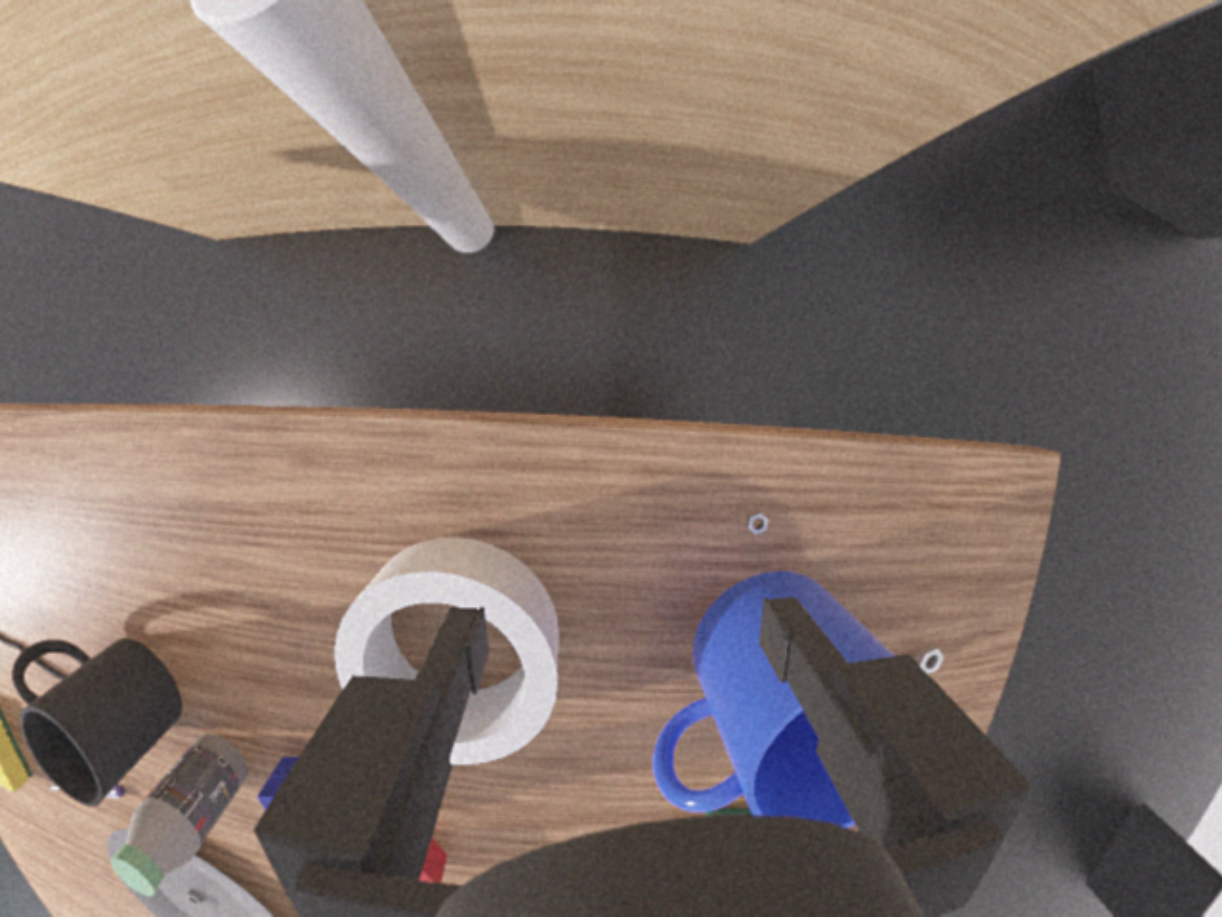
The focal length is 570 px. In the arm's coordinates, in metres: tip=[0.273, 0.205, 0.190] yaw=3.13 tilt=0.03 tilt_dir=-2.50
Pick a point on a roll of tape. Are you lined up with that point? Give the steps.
Roll of tape: at (463, 585)
Where the gripper would land: (601, 512)
Error right in the picture ~ -0.061 m
Error up in the picture ~ -0.017 m
Picture right, in the arm's axes = (cos(yaw), sin(yaw)) = (cos(3.13), sin(3.13)) = (-1.000, 0.012)
Picture up, in the arm's axes = (-sin(yaw), cos(yaw)) = (-0.012, -1.000)
Move = error right * picture right + error up * picture up = -0.061 * (-1.000, 0.012) + (-0.017) * (-0.012, -1.000) = (0.061, 0.016) m
Target = tip + move = (0.273, 0.205) + (0.061, 0.016) = (0.334, 0.221) m
Distance to move = sqrt(0.061**2 + 0.016**2) = 0.063 m
Lined up (within 0.02 m)? 0.063 >= 0.02, so no
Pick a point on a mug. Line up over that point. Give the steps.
Mug: at (760, 705)
Where the gripper would land: (601, 512)
Error right in the picture ~ 0.056 m
Error up in the picture ~ -0.054 m
Picture right, in the arm's axes = (cos(yaw), sin(yaw)) = (cos(3.13), sin(3.13)) = (-1.000, 0.012)
Picture up, in the arm's axes = (-sin(yaw), cos(yaw)) = (-0.012, -1.000)
Move = error right * picture right + error up * picture up = 0.056 * (-1.000, 0.012) + (-0.054) * (-0.012, -1.000) = (-0.055, 0.055) m
Target = tip + move = (0.273, 0.205) + (-0.055, 0.055) = (0.218, 0.260) m
Distance to move = sqrt((-0.055)**2 + 0.055**2) = 0.078 m
Lined up before the move (within 0.02 m)? 0.078 >= 0.02, so no
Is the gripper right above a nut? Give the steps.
Nut: at (762, 524)
Where the gripper would land: (601, 512)
Error right in the picture ~ 0.081 m
Error up in the picture ~ -0.009 m
Picture right, in the arm's axes = (cos(yaw), sin(yaw)) = (cos(3.13), sin(3.13)) = (-1.000, 0.012)
Picture up, in the arm's axes = (-sin(yaw), cos(yaw)) = (-0.012, -1.000)
Move = error right * picture right + error up * picture up = 0.081 * (-1.000, 0.012) + (-0.009) * (-0.012, -1.000) = (-0.081, 0.010) m
Target = tip + move = (0.273, 0.205) + (-0.081, 0.010) = (0.192, 0.215) m
Distance to move = sqrt((-0.081)**2 + 0.010**2) = 0.082 m
Lined up (within 0.02 m)? 0.082 >= 0.02, so no
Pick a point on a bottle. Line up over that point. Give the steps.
Bottle: at (180, 812)
Where the gripper would land: (601, 512)
Error right in the picture ~ -0.249 m
Error up in the picture ~ -0.162 m
Picture right, in the arm's axes = (cos(yaw), sin(yaw)) = (cos(3.13), sin(3.13)) = (-1.000, 0.012)
Picture up, in the arm's axes = (-sin(yaw), cos(yaw)) = (-0.012, -1.000)
Move = error right * picture right + error up * picture up = -0.249 * (-1.000, 0.012) + (-0.162) * (-0.012, -1.000) = (0.251, 0.159) m
Target = tip + move = (0.273, 0.205) + (0.251, 0.159) = (0.524, 0.364) m
Distance to move = sqrt(0.251**2 + 0.159**2) = 0.297 m
Lined up before the move (within 0.02 m)? 0.297 >= 0.02, so no
